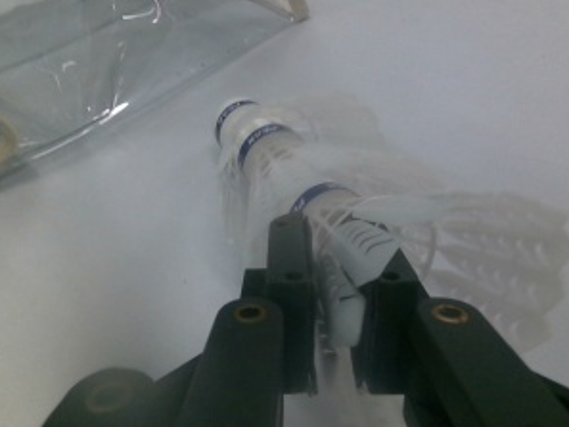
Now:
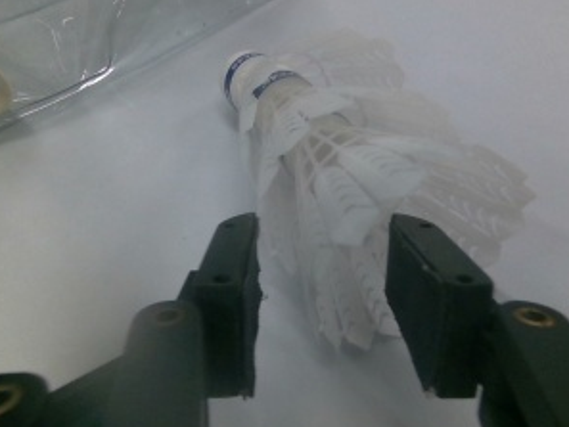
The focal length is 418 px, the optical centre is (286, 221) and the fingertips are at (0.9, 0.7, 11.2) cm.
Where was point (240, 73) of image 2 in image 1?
[230, 123]
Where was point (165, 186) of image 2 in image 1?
[164, 229]
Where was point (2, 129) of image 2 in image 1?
[9, 173]
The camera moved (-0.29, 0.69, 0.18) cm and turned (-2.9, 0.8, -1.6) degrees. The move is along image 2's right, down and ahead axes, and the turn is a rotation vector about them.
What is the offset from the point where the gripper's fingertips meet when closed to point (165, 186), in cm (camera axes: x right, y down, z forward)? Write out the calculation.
Match in image 1: (164, 229)
Lens distortion: small
Without the rotation = (164, 229) rotated by (2.9, -0.8, 1.6) degrees = (158, 204)
Disparity in y = 204 − 186 = 18 px
Pixels from centre = 204 − 221 = -17 px
Depth = (focal length × move down − pixels from centre × move ahead) ÷ disparity = (418 × 0.69 − (-17) × 0.18) ÷ 18 = (288.42 − (-3.06)) ÷ 18 = 291.48 ÷ 18 = 16.2 cm
Right of the camera = (x − centre x) × depth ÷ focal length = (165 − 286) × 16.2 ÷ 418 = -4.7 cm
Down from the camera = (y − centre y) × depth ÷ focal length = (186 − 221) × 16.2 ÷ 418 = -1.4 cm
Offset = (right, down, depth) − fingertips = (-4.7, -1.4, 16.2) − (0.9, 0.7, 11.2) = (-5.6, -2.1, 5.0) cm
Would the fingertips close on that exact spot? no
